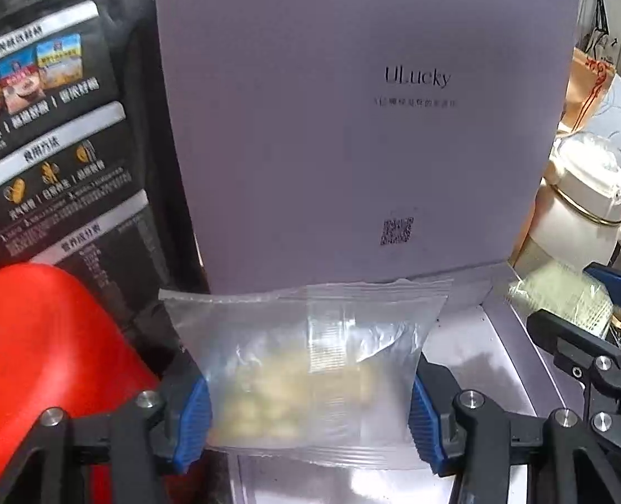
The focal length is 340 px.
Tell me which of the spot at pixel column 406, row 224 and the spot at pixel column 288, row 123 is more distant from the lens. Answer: The spot at pixel column 406, row 224.
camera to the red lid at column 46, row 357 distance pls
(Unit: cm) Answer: 7.8 cm.
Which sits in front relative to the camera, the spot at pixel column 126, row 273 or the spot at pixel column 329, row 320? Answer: The spot at pixel column 329, row 320.
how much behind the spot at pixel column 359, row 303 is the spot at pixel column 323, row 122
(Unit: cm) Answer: 4.2 cm.
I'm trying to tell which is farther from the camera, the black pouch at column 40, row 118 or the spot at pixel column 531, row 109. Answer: The spot at pixel column 531, row 109.
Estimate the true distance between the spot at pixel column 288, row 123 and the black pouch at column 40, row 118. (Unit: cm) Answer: 11.3 cm.
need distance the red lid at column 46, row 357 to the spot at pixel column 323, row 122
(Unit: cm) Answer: 14.2 cm.
